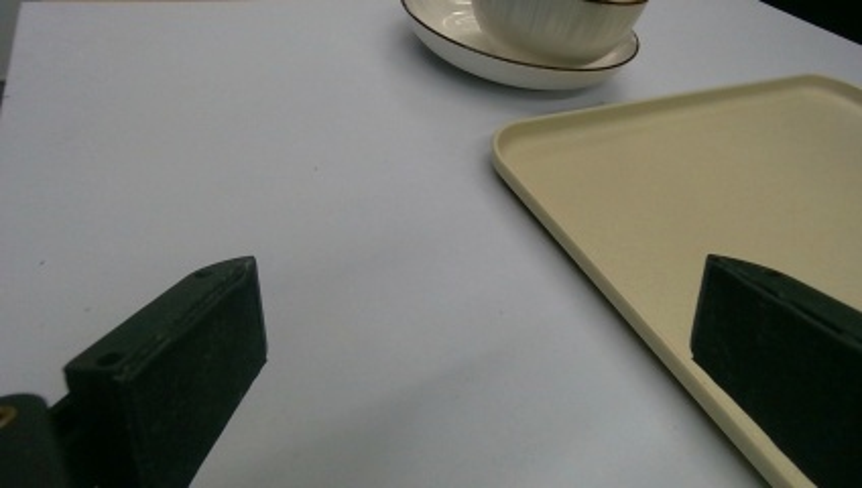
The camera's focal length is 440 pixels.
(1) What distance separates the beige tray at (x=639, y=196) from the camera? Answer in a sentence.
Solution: The camera is separated from the beige tray at (x=639, y=196) by 23.9 centimetres.
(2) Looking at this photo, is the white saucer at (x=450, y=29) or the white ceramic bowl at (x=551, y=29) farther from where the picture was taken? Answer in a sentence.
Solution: Of the white saucer at (x=450, y=29) and the white ceramic bowl at (x=551, y=29), the one with the larger depth is the white saucer.
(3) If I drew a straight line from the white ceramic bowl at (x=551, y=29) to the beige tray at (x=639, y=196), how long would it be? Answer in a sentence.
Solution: Going straight from the white ceramic bowl at (x=551, y=29) to the beige tray at (x=639, y=196) covers 10.9 centimetres.
